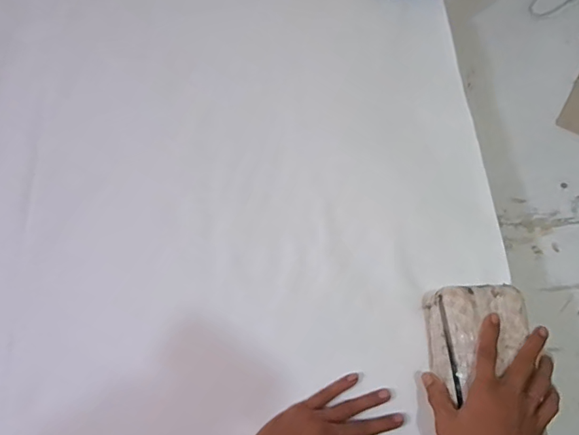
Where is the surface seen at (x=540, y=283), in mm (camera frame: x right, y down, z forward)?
(400, 105, 704)

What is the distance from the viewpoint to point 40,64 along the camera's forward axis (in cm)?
75.4

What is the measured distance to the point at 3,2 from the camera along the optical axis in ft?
2.645

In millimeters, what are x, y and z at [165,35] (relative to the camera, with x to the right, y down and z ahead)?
(-185, -274, 766)

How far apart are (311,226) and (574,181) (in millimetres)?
484

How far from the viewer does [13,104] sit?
0.741 metres

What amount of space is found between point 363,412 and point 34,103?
635mm

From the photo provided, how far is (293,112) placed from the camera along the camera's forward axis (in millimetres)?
723

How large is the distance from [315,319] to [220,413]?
161mm

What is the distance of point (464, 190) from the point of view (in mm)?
644

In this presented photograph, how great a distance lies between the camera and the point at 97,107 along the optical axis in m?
0.724

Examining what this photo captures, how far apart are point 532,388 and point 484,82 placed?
0.610 m

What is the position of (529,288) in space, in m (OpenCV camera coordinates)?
(0.381, 0.113, 0.702)

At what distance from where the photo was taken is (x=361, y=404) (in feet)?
1.737

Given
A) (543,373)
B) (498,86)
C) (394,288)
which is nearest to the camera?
(543,373)

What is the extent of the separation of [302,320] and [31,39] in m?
0.601

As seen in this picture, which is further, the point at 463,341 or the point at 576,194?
the point at 576,194

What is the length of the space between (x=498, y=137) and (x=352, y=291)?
0.439 metres

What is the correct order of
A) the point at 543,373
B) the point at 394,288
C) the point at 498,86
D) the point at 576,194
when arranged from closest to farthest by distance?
the point at 543,373 → the point at 394,288 → the point at 576,194 → the point at 498,86

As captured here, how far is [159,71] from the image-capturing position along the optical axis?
0.738 metres

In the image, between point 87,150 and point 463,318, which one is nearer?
point 463,318

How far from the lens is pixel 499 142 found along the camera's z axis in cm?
81.9

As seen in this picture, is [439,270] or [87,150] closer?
[439,270]
